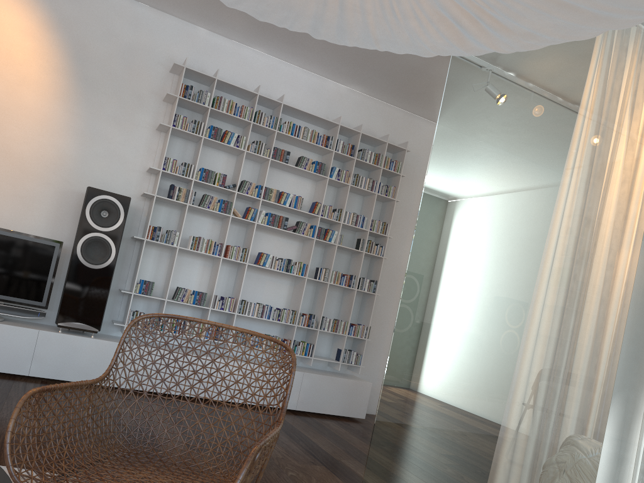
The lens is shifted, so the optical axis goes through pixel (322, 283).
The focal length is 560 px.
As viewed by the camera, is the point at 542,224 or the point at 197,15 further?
the point at 197,15

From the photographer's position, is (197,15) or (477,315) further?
(197,15)

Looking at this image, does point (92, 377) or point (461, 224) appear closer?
point (461, 224)

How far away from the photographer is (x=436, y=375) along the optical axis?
2.22 m

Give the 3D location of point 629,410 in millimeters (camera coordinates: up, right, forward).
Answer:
(-336, 815, 1472)

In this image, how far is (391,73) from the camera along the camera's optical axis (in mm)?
4411

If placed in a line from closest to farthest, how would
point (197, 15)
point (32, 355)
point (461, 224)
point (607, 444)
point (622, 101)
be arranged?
point (607, 444) < point (622, 101) < point (461, 224) < point (32, 355) < point (197, 15)

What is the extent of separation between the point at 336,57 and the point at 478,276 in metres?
2.84

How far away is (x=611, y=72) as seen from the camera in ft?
5.79

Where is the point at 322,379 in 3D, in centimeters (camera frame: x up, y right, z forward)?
(-78, 1, 450)

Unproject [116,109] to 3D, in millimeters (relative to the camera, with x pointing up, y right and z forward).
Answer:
(1283, -1516, 4095)

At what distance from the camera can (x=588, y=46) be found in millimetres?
1871

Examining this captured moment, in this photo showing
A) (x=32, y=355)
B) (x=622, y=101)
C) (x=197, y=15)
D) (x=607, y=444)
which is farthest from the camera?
(x=197, y=15)

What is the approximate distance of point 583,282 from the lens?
5.54 feet

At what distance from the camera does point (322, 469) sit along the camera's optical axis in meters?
3.03

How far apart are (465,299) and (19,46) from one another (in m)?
3.54

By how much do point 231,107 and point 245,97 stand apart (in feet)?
0.78

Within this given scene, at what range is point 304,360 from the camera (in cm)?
472

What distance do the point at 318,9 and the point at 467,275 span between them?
1.31 m

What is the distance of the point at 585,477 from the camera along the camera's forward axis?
1546mm

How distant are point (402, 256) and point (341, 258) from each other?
64 cm

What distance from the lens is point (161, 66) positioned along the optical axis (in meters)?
4.21

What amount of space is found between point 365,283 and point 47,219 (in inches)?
98.9
